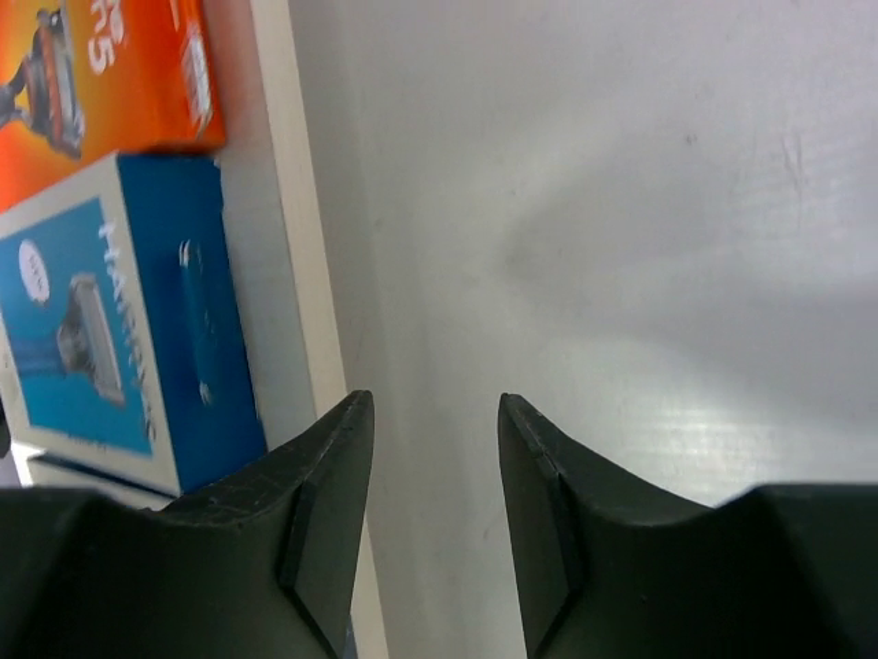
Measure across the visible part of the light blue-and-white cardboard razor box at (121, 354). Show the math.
Physical size ≈ 11.2 cm
Endpoints: (90, 166), (143, 484)
Size in the image = √((143 − 90)² + (484 − 166)²) = 322 px
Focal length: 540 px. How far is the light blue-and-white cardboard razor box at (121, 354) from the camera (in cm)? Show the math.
Distance from the camera = focal length × physical size / size in the image = 540 × 11.2 / 322 = 18.8 cm
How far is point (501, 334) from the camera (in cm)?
21.0
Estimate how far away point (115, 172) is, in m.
0.167
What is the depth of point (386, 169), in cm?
22.9
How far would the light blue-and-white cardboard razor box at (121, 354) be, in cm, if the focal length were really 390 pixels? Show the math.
Distance from the camera = focal length × physical size / size in the image = 390 × 11.2 / 322 = 13.6 cm
